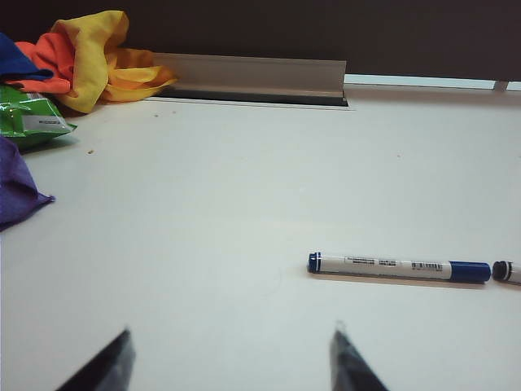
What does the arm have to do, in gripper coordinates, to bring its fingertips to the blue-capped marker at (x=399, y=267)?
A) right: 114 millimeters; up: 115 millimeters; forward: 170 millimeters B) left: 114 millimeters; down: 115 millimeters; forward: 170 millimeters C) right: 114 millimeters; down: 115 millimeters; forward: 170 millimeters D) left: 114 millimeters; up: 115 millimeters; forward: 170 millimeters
C
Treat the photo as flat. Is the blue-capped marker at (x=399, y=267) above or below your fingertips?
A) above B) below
A
